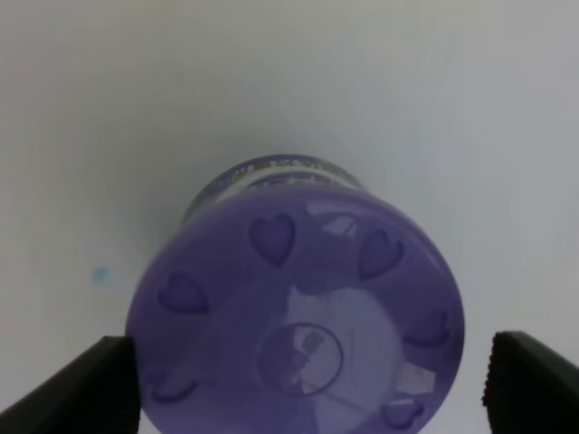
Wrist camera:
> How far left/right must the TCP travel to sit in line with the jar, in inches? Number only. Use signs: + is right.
-0.1
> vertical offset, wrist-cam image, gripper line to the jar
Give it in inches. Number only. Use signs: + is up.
0.6
